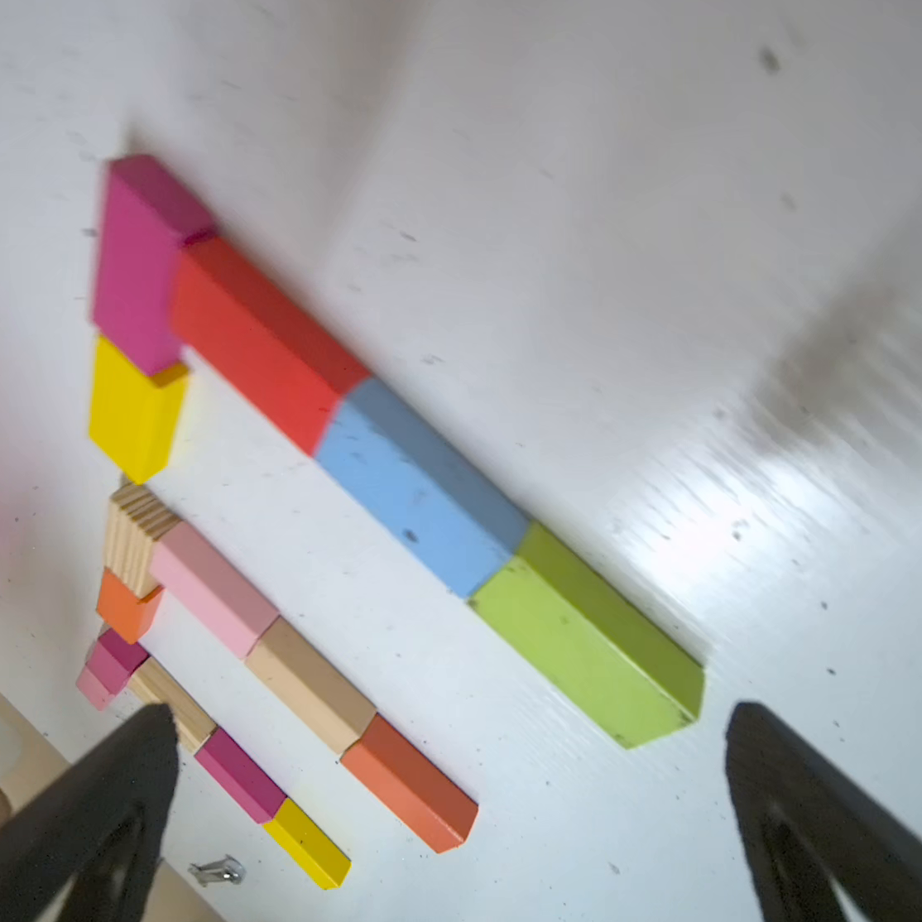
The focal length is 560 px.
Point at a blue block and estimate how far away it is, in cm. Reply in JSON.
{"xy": [419, 486], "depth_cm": 14.7}
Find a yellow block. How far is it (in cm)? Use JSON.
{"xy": [137, 403], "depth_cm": 19.1}
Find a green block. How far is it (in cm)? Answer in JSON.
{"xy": [545, 603], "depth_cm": 14.4}
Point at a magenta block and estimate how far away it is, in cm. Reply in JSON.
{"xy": [154, 217], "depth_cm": 14.7}
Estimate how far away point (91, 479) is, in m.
0.261
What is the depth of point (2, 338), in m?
0.239
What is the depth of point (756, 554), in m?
0.126
